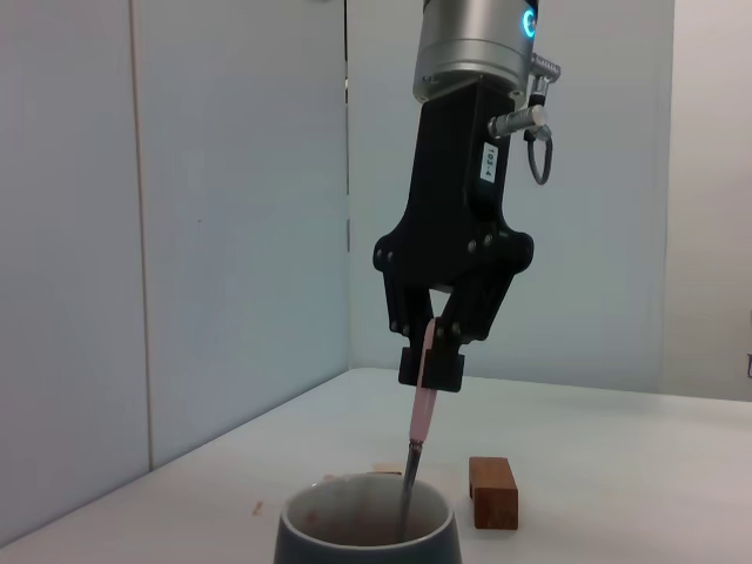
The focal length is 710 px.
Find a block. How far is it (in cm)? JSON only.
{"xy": [494, 492], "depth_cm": 49.2}
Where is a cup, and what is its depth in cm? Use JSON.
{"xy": [368, 531], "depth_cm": 36.0}
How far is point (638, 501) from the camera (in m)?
0.543
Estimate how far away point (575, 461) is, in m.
0.626
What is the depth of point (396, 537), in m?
0.355
